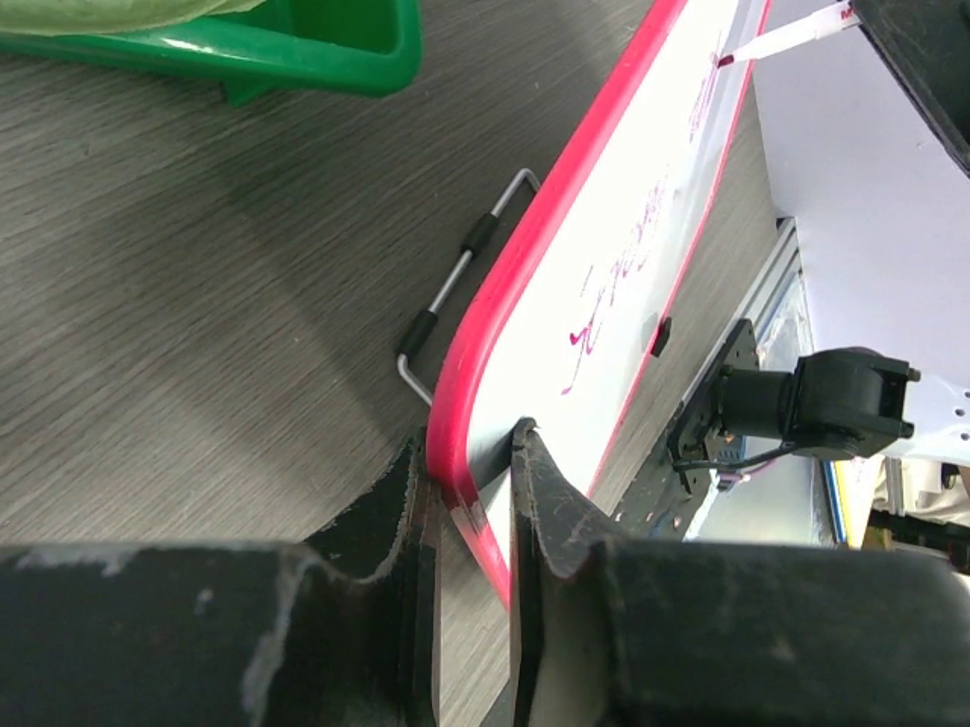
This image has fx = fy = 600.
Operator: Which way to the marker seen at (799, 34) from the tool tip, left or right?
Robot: right
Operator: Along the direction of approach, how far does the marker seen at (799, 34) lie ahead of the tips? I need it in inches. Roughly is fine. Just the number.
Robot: 6
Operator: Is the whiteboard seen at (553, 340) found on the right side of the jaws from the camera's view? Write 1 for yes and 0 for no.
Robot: 1
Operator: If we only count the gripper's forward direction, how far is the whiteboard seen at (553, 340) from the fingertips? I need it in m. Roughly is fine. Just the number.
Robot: 0.02
